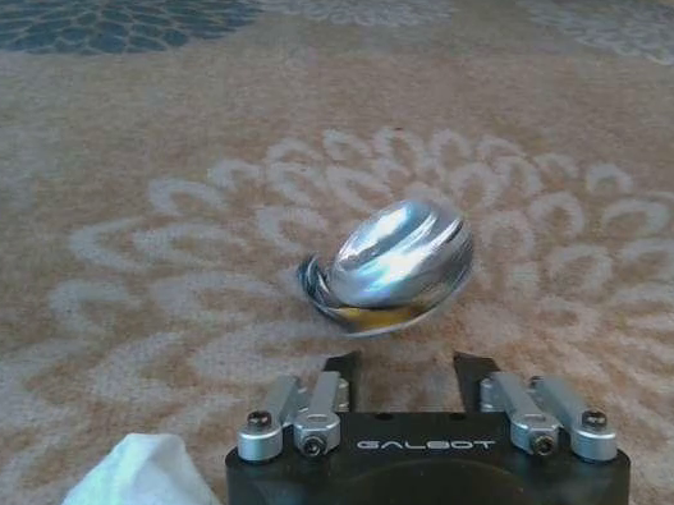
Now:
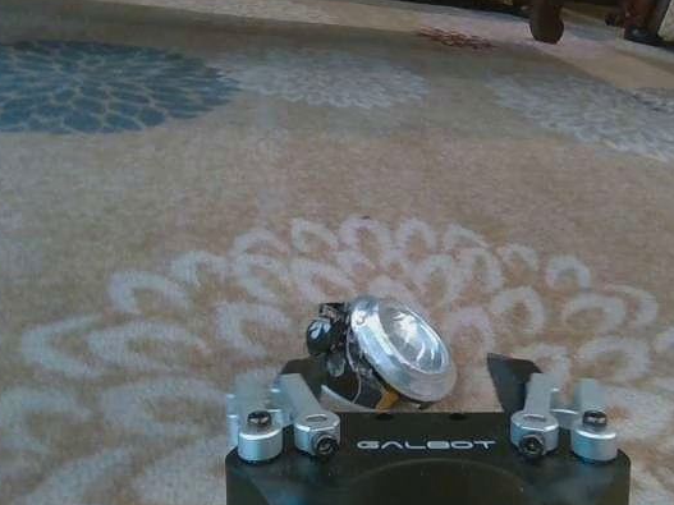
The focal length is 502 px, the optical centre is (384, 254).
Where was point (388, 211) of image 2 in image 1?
[420, 123]
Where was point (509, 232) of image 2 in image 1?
[546, 141]
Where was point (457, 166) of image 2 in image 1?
[490, 81]
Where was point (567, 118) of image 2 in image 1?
[604, 33]
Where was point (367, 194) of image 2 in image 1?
[399, 107]
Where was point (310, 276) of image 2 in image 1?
[345, 182]
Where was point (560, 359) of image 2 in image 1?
[602, 258]
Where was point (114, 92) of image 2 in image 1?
[135, 15]
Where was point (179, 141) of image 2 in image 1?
[205, 60]
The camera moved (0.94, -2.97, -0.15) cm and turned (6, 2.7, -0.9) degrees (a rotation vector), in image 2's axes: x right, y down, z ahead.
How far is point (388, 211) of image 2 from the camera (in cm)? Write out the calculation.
Same point in image 1: (420, 123)
Lens distortion: small
With the camera's turn undone = (420, 123) rotated by (-6, -2.7, 0.9) degrees = (397, 178)
Parallax in y = 178 - 211 = -33 px
Pixels from centre = 178 - 254 = -76 px
Depth = (focal length * move down - pixels from centre * move ahead) / parallax = (502 * (-2.97) - (-76) * (-0.15)) / (-33) = (-1490.94 - 11.4) / (-33) = -1502.34 / (-33) = 45.5 cm
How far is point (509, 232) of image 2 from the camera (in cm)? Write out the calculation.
Same point in image 1: (546, 141)
Lens distortion: small
With the camera's turn undone = (546, 141) rotated by (-6, -2.7, 0.9) degrees = (519, 199)
Parallax in y = 199 - 232 = -33 px
Pixels from centre = 199 - 254 = -55 px
Depth = (focal length * move down - pixels from centre * move ahead) / parallax = (502 * (-2.97) - (-55) * (-0.15)) / (-33) = (-1490.94 - 8.25) / (-33) = -1499.19 / (-33) = 45.4 cm
